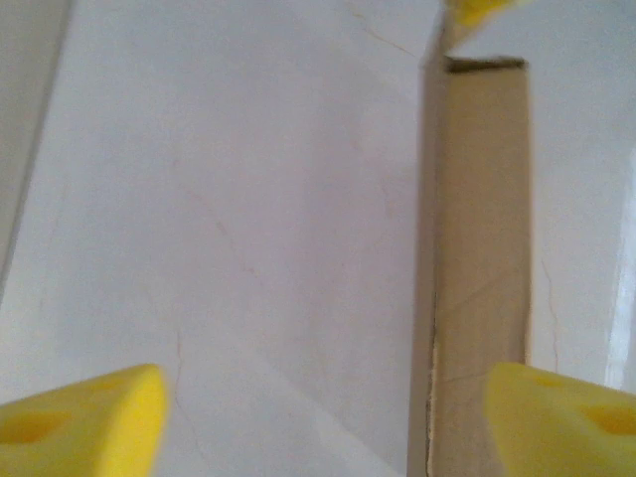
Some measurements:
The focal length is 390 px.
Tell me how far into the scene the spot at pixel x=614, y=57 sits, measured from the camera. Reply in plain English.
Measured from the camera, the spot at pixel x=614, y=57 is 32.5 cm away.
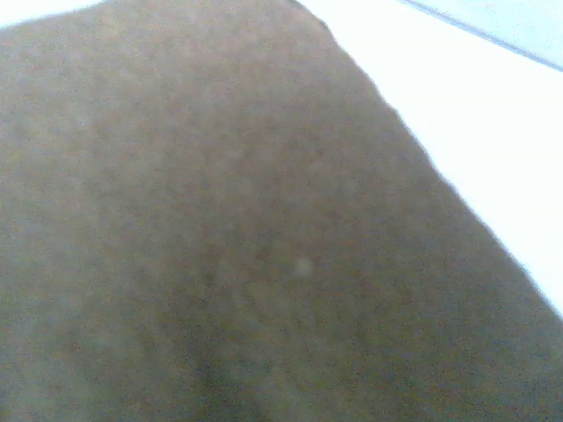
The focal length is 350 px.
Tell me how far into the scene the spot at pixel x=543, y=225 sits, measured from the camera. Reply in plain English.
Measured from the camera, the spot at pixel x=543, y=225 is 25.0 cm away.
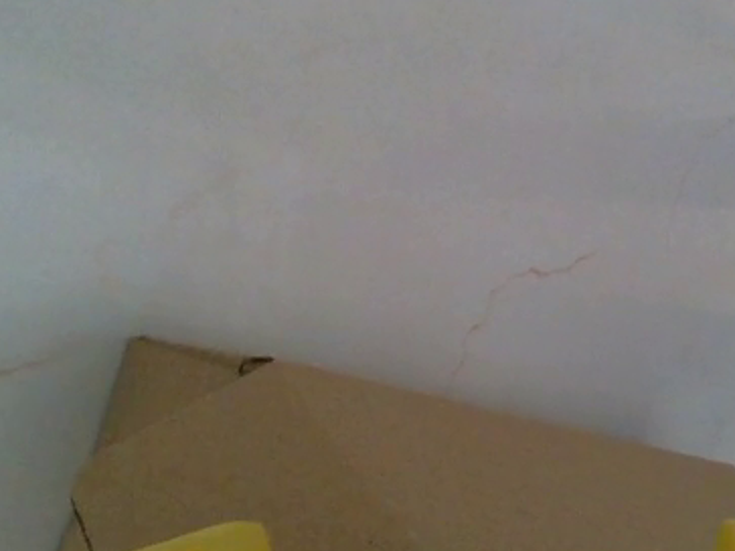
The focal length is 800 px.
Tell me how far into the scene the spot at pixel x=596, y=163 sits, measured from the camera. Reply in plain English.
Measured from the camera, the spot at pixel x=596, y=163 is 34.3 cm away.
